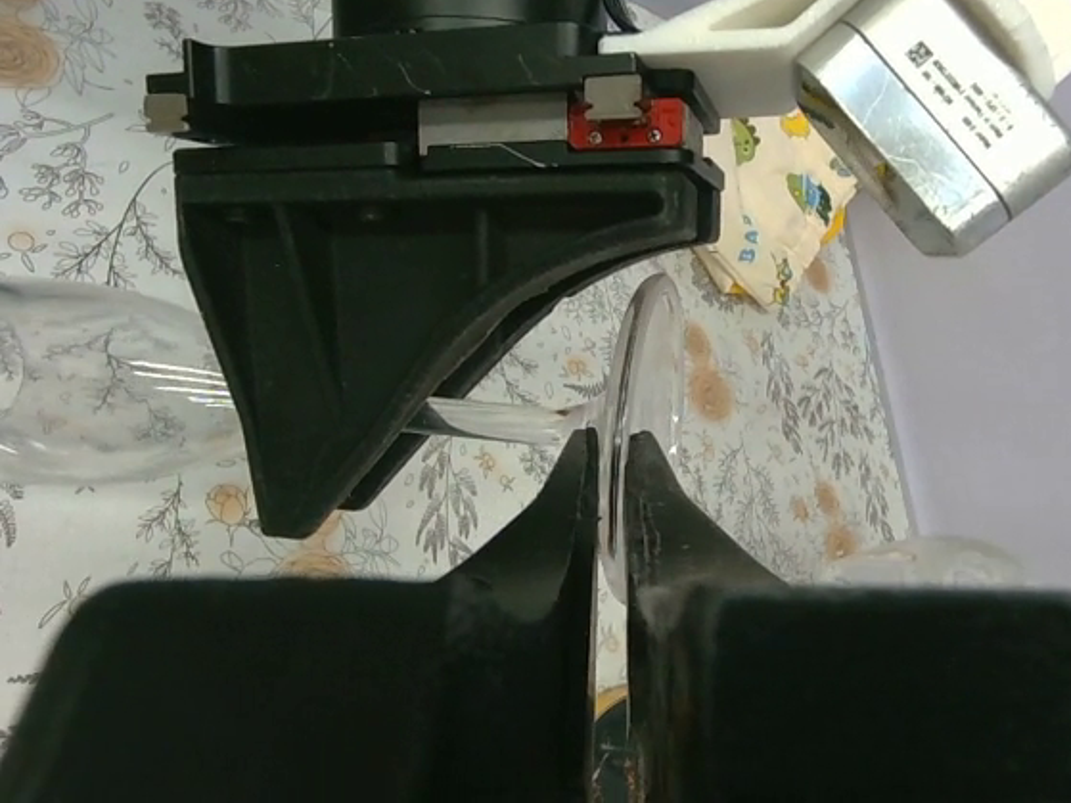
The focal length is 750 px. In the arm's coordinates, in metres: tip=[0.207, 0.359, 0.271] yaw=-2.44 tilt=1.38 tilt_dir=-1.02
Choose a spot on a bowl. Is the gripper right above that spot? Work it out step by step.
Bowl: at (87, 391)
Going straight down, the gripper lands at: (269, 597)
Offset right in the picture ≈ -0.092 m
Offset up in the picture ≈ 0.076 m
Picture right, in the arm's axes = (cos(yaw), sin(yaw)) = (cos(-2.44), sin(-2.44)) = (-0.764, -0.645)
Picture up, in the arm's axes = (-sin(yaw), cos(yaw)) = (0.645, -0.764)
Move = offset right × picture right + offset up × picture up = -0.092 × (-0.764, -0.645) + 0.076 × (0.645, -0.764) = (0.119, 0.001) m
Goal = tip + move = (0.207, 0.359) + (0.119, 0.001) = (0.326, 0.360) m
Distance to move = √(0.119² + 0.001²) = 0.119 m
Lined up (within 0.02 m)? 0.119 ≥ 0.02, so no
